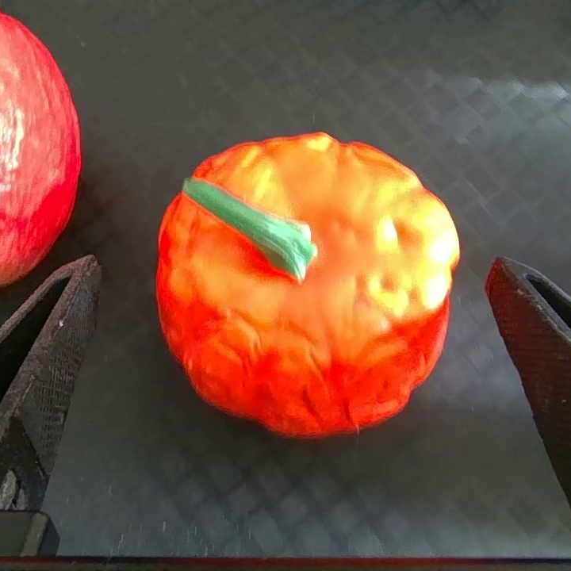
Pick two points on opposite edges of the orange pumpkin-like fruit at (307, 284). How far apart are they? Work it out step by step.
True size ≈ 6.7 cm
Endpoints: (157, 258), (449, 309)
Size in the image = √((449 - 157)² + (309 - 258)²) = 296 px
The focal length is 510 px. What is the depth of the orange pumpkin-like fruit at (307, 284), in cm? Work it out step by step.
Depth = focal length × true size / size in the image = 510 × 6.7 / 296 = 11.5 cm
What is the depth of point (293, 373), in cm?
10.7
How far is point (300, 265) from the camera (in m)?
0.105
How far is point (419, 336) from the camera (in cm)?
10.9
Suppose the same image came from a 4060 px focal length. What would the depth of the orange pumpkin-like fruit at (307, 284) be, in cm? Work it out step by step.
Depth = focal length × true size / size in the image = 4060 × 6.7 / 296 = 91.9 cm
